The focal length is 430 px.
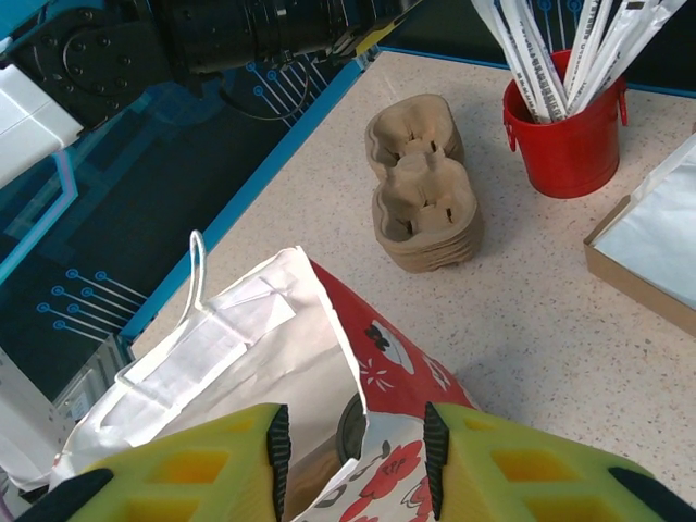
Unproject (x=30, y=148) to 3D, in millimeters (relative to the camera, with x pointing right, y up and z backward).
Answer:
(-203, 74, -268)

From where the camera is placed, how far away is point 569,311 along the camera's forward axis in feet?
1.320

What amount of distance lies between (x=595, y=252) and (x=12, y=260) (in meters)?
0.785

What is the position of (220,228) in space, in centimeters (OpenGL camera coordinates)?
(-23.9, 6.7, -78.6)

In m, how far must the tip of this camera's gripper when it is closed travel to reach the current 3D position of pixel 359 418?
0.245

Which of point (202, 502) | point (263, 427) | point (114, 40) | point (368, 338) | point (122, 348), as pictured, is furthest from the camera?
point (122, 348)

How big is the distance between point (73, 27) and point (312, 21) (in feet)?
0.480

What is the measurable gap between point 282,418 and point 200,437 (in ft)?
0.059

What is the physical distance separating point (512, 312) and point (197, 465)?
407 millimetres

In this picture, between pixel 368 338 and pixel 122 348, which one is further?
pixel 122 348

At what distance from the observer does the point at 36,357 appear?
0.734m

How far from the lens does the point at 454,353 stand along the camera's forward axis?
44.1cm

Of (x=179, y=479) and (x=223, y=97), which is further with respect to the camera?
(x=223, y=97)

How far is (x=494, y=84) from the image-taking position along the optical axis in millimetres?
595

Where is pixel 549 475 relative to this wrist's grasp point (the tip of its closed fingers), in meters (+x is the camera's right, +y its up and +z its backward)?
(0.030, 0.001, 0.026)

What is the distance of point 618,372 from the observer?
35.9 centimetres

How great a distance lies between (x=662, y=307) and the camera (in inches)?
13.49

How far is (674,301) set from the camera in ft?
1.052

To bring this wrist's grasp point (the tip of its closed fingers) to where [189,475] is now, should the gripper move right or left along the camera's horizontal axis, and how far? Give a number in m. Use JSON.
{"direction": "left", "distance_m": 0.029}

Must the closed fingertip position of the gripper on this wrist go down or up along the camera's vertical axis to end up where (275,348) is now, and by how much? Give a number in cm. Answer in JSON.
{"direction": "down", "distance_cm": 2.5}

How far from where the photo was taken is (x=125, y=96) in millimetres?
271

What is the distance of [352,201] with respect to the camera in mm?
628

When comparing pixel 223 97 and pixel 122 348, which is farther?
pixel 122 348

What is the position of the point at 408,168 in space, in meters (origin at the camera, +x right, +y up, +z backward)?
(0.064, 0.107, -0.466)

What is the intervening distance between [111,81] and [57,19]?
0.038 metres

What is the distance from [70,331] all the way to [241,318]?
0.642 meters

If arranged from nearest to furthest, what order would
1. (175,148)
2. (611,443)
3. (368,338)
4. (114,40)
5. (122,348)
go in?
(368,338) → (114,40) → (611,443) → (175,148) → (122,348)
